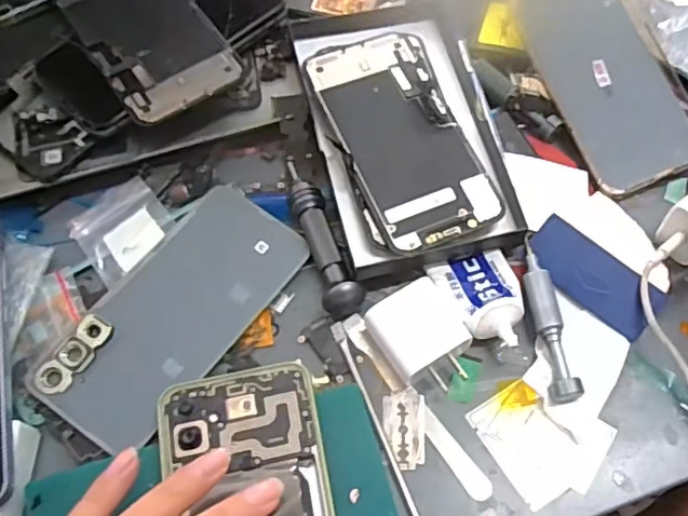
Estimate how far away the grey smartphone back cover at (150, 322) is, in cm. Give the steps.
Edges: (67, 423), (275, 218)
Physical size ≈ 15.9 cm
Size in the image = √((275 - 67)² + (423 - 218)²) = 292 px
Focal length ≈ 630 px
Depth = focal length · physical size / size in the image = 630 · 15.9 / 292 = 34.3 cm
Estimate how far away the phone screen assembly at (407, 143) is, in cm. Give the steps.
Edges: (362, 36), (453, 244)
Physical size ≈ 13.5 cm
Size in the image = √((453 - 362)² + (244 - 36)²) = 227 px
Depth = focal length · physical size / size in the image = 630 · 13.5 / 227 = 37.5 cm
